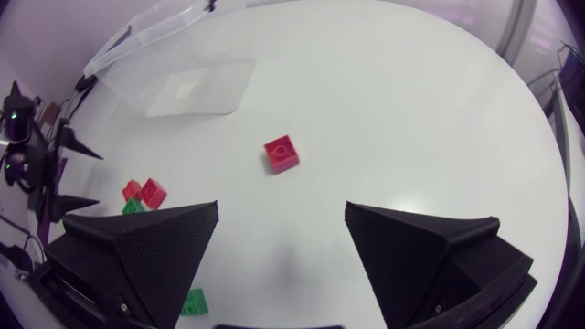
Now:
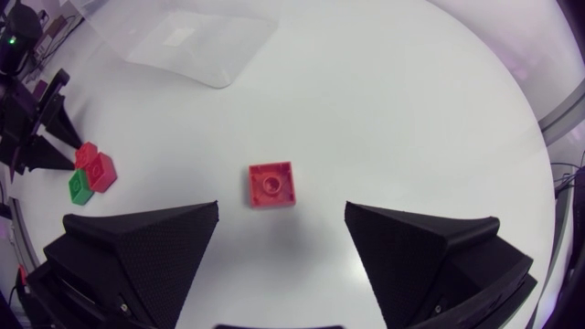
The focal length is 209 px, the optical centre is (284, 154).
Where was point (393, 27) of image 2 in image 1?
[337, 33]
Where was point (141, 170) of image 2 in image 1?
[186, 180]
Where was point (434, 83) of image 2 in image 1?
[377, 60]
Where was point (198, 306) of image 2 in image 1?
[251, 262]
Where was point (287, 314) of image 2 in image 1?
[320, 242]
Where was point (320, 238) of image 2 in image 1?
[324, 178]
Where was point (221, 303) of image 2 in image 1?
[268, 251]
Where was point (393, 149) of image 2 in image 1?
[356, 111]
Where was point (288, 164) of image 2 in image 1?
[287, 136]
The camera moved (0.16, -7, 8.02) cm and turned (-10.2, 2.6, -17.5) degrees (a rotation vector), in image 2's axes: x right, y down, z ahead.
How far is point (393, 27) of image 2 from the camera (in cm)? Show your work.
In image 1: (337, 33)
Lens distortion: too large to triangulate
Depth by eye ~ 25.1 cm
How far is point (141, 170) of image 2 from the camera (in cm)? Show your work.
In image 1: (186, 180)
Lens distortion: too large to triangulate
Depth by eye ~ 17.7 cm
